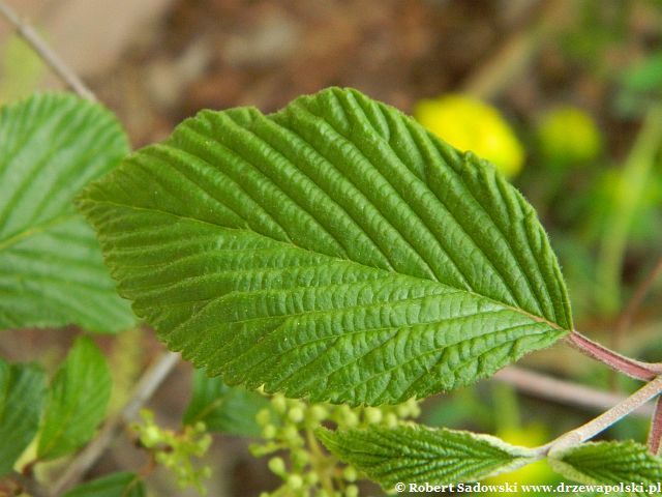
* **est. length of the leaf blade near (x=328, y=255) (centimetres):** 7.2
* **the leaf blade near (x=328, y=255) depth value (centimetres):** 16.5
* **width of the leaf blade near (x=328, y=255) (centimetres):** 4.5
